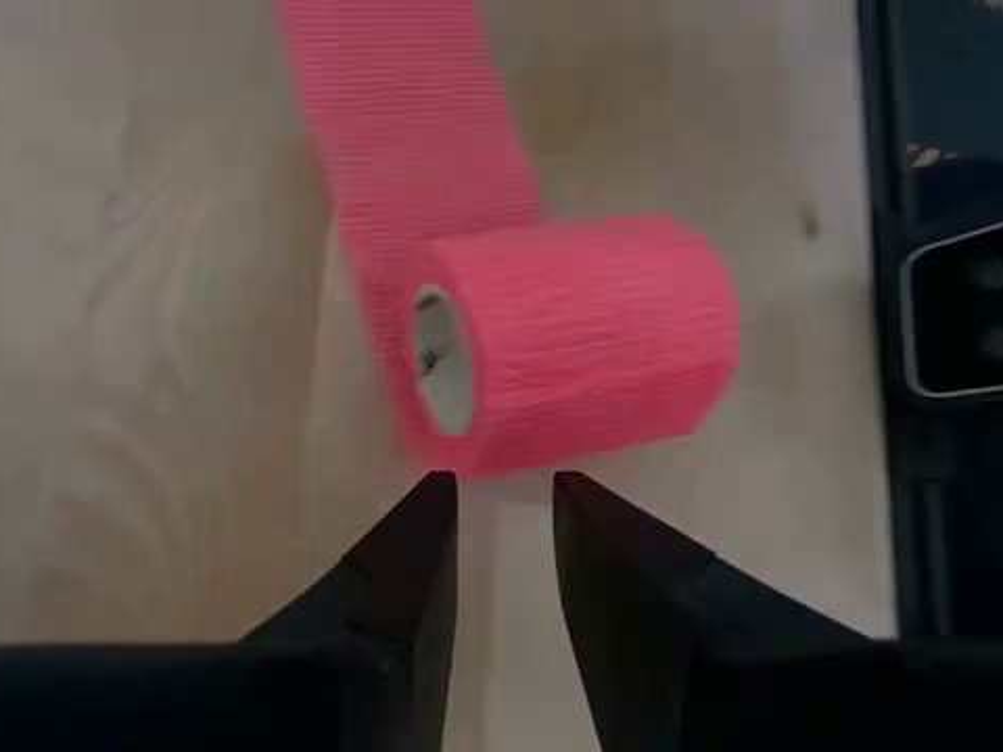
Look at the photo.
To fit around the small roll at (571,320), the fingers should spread 4 centimeters.
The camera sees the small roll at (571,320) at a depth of 11 centimeters.
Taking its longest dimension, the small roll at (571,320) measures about 6 centimeters.
